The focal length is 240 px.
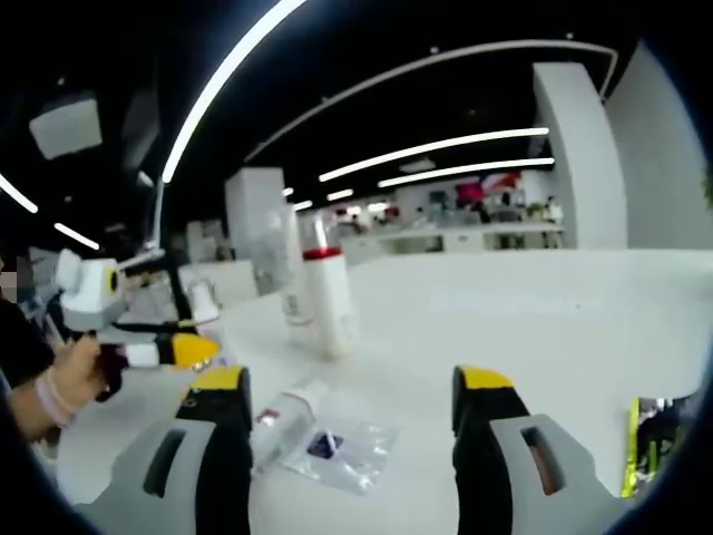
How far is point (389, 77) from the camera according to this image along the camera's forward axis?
205.7 centimetres

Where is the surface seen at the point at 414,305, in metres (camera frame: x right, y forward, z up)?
(0.108, 0.404, -0.070)

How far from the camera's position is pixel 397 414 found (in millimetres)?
163

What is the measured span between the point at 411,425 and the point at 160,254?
759mm

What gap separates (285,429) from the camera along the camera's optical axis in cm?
13.0

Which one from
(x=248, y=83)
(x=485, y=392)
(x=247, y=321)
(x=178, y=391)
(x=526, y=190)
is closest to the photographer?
(x=485, y=392)

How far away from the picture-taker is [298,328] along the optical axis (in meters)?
0.306

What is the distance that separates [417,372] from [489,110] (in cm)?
429.5

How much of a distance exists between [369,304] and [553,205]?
4.173 metres

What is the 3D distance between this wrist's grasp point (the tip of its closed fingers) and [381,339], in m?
0.181

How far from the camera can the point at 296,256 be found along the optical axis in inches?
11.39

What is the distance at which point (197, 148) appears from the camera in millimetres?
2782

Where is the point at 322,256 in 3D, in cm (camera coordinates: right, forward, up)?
(-3.3, 24.4, 1.0)

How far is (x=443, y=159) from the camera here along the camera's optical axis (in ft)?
14.433

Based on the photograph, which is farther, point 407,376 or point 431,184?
point 431,184

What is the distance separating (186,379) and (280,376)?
0.136 m

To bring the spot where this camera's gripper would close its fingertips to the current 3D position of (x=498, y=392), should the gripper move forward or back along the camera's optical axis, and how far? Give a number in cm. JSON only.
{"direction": "back", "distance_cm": 5.5}

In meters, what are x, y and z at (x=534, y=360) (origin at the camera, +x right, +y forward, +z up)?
(0.184, 0.175, -0.096)

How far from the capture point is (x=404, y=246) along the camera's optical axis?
110.01 inches

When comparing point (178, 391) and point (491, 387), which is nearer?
point (491, 387)

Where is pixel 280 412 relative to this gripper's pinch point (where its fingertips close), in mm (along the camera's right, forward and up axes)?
(-64, 13, -50)

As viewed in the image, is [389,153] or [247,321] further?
[389,153]

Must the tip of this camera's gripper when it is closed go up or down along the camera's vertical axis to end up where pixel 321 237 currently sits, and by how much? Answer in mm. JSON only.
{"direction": "up", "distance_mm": 85}

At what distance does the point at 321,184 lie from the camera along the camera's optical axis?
487.2 cm

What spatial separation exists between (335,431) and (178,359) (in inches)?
6.03

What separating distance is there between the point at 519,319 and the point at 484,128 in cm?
454.4

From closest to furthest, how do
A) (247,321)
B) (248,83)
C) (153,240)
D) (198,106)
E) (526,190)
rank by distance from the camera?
(247,321)
(153,240)
(198,106)
(248,83)
(526,190)
